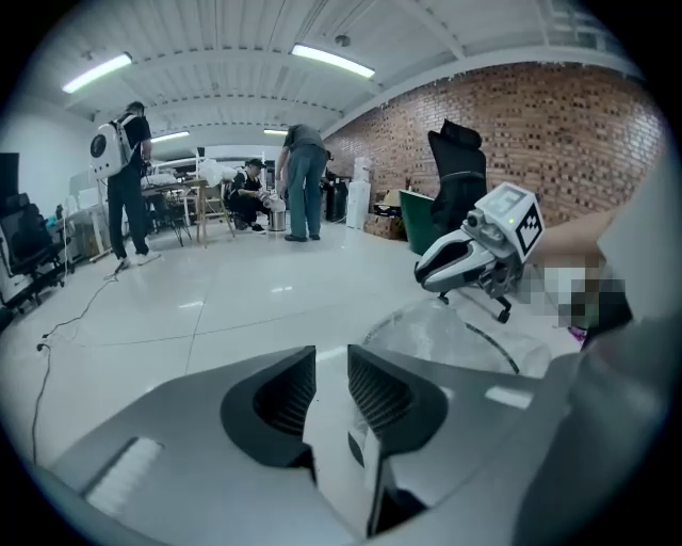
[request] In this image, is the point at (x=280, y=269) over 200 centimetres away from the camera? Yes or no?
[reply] no
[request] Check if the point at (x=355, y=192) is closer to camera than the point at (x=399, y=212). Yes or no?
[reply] no
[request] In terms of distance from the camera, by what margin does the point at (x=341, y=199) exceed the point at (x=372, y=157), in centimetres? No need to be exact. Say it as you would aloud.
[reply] seventy-four centimetres
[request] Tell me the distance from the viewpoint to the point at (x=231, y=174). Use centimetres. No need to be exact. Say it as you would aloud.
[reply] one hundred thirty-six centimetres
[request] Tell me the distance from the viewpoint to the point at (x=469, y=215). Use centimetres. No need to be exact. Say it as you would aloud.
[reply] nineteen centimetres
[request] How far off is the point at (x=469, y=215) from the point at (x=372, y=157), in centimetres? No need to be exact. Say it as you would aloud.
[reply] three hundred twenty-six centimetres
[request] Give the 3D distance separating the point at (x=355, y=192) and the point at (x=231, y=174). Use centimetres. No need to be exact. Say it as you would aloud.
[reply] one hundred ninety-six centimetres
